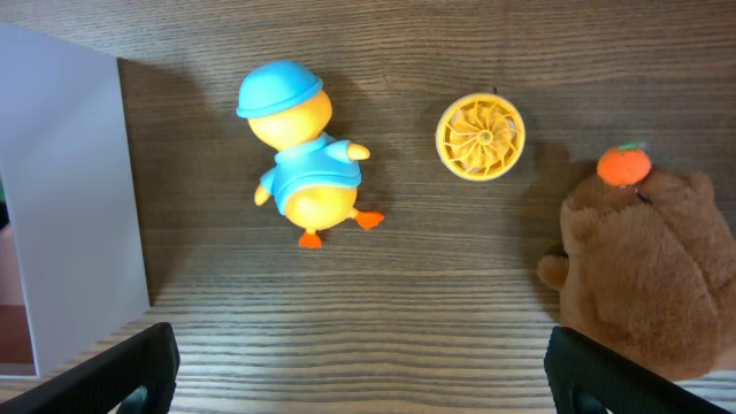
If the photo is trimmed a little at a time from the bottom, which of the yellow toy at (313, 179) or the brown plush toy at (642, 281) gets cut off first? Answer: the brown plush toy
In a horizontally flipped copy of this photo, which side would the brown plush toy at (642, 281) be on compared with the yellow disc, right or left? Answer: left
Would nudging the yellow disc a little to the left in the camera's view make the gap between the yellow disc and the gripper larger or smaller? Answer: smaller
For a grab at the centre of this view, which way should the robot correct to get the brown plush toy at (642, 281), right or left? Answer: right
To crop the brown plush toy at (642, 281) out of the photo while keeping the yellow disc, which edge should you trim from: bottom or top? Answer: bottom
